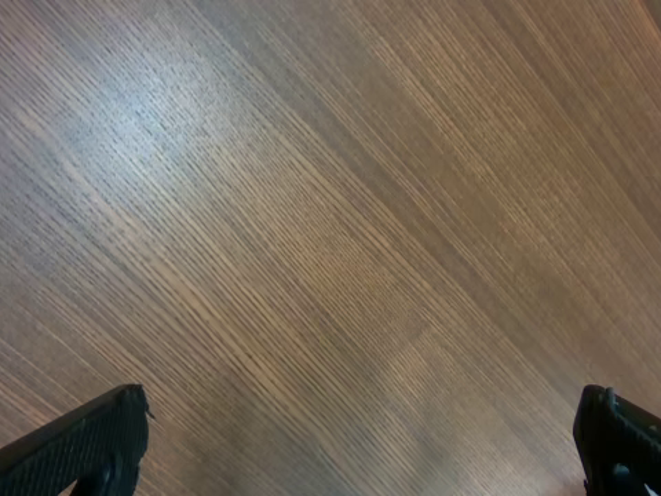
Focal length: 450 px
Which is closest to the camera between point (656,119) and point (203,283)?
[A] point (656,119)
[B] point (203,283)
-> B
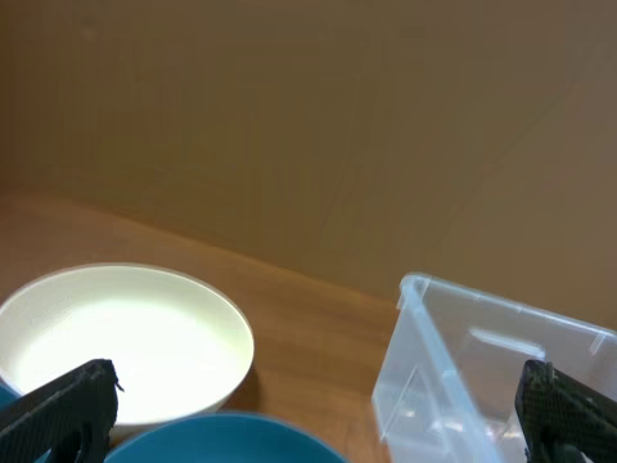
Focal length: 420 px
Which is closest to the camera between point (293,278) and point (350,81)?
[A] point (350,81)
[B] point (293,278)
-> A
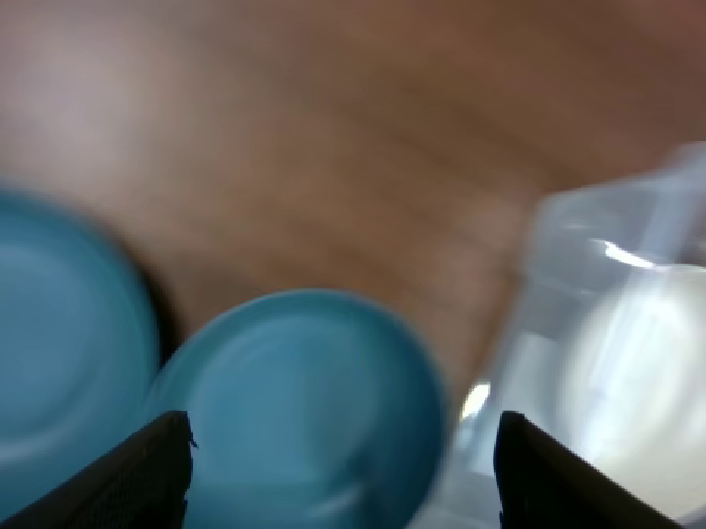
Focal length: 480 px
Which is closest to the camera between point (106,291) and point (627,138)?
[A] point (106,291)
[B] point (627,138)
-> A
